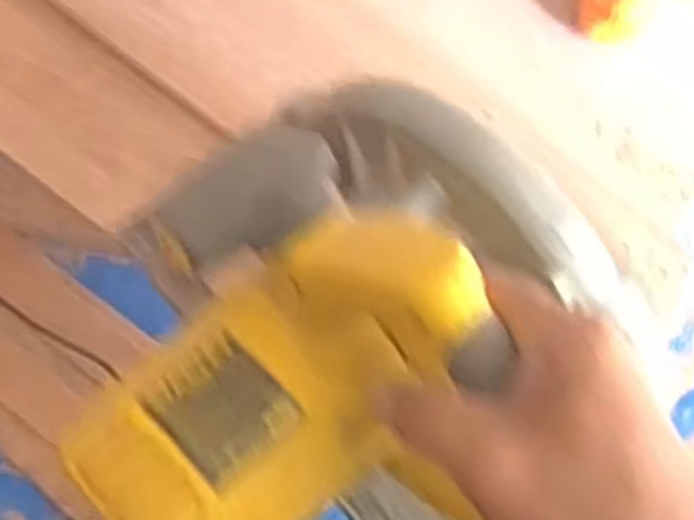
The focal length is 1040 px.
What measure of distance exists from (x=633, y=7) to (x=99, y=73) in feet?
1.219

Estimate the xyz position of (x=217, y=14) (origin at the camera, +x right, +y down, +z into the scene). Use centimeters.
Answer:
(-8.6, -16.3, 68.2)

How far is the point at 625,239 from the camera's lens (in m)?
0.698

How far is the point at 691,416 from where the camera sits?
143.3 cm

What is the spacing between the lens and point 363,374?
17.38 inches

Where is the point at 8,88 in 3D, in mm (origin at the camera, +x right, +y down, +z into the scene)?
(-221, -112, 678)

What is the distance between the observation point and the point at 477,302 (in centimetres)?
36.5

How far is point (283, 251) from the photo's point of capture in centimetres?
42.4

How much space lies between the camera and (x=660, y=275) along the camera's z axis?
27.48 inches

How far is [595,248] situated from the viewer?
442mm

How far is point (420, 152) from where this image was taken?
46.8cm

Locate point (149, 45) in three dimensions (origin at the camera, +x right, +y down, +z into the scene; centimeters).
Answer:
(-13.0, -14.2, 68.3)

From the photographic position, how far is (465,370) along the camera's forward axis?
0.369 m

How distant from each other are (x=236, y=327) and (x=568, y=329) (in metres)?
0.154

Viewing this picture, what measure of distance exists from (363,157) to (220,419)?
0.143 metres

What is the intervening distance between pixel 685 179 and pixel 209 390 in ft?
1.447

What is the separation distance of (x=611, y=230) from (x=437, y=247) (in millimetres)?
361
